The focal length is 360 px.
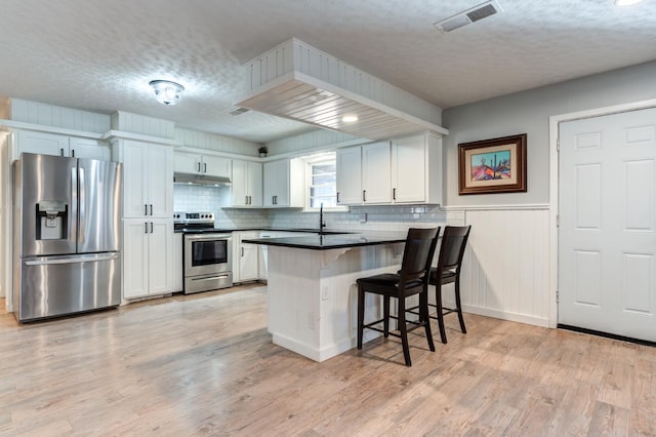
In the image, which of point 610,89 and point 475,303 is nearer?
point 610,89

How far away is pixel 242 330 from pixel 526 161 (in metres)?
3.35

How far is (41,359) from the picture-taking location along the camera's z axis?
2.79 metres

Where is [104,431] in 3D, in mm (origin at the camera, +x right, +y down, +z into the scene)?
(-1169, 1110, 1861)

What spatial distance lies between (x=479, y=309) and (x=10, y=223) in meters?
5.52

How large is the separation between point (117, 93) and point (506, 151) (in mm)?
4270

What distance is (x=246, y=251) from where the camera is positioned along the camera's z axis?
5832 mm

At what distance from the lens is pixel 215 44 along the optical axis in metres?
2.78

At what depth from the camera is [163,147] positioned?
488 cm

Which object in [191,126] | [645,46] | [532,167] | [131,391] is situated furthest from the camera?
[191,126]

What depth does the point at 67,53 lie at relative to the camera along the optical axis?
116 inches

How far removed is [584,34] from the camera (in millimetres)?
2617

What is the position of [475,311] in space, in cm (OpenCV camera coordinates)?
(168, 106, 407)

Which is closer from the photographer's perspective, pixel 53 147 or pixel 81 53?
pixel 81 53

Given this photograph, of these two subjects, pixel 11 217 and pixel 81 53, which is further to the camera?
pixel 11 217

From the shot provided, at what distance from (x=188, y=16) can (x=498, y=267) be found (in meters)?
3.71

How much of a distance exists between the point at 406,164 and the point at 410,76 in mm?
1152

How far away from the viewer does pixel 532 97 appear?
368 cm

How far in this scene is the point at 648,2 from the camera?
224 cm

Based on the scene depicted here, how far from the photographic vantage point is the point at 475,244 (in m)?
4.08

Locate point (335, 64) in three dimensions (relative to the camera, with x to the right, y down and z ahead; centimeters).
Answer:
(6, -127, 294)

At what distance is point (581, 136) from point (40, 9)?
14.6 ft

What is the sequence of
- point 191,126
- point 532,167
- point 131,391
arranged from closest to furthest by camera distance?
point 131,391 < point 532,167 < point 191,126
